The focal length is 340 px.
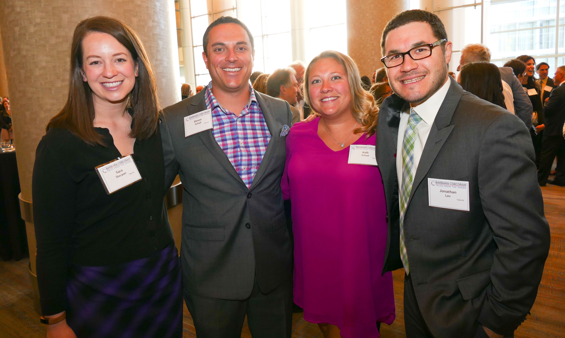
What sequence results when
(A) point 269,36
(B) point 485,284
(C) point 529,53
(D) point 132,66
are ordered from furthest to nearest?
(A) point 269,36
(C) point 529,53
(D) point 132,66
(B) point 485,284

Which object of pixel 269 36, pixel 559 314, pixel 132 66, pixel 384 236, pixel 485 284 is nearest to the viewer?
pixel 485 284

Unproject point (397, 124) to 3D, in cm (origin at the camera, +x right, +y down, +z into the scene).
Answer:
(55, -21, 165)

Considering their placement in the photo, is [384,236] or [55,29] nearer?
[384,236]

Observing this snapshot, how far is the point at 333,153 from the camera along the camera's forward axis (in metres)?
1.85

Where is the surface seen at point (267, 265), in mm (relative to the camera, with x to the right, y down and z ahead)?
(-75, 481, 1707)

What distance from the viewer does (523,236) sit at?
1.14 metres

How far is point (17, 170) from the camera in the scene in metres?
3.88

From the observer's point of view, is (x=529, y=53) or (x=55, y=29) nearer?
(x=55, y=29)

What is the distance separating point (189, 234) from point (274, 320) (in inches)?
24.6

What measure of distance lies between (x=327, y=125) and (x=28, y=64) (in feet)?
6.57

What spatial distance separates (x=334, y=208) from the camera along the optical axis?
1803 millimetres

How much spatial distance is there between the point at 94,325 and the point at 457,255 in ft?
4.74

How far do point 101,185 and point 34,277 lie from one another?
211cm

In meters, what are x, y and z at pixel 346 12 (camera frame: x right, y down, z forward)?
(1.42, -3.48, 7.63)

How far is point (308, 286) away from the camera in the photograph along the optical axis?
190cm

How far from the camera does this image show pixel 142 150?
5.01 ft

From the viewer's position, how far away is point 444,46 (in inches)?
55.8

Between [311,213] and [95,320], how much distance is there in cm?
109

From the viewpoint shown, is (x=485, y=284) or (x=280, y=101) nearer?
(x=485, y=284)

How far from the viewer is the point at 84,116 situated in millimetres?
1409

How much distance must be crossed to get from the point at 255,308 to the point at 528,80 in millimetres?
6011

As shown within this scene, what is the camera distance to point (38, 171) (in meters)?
1.27
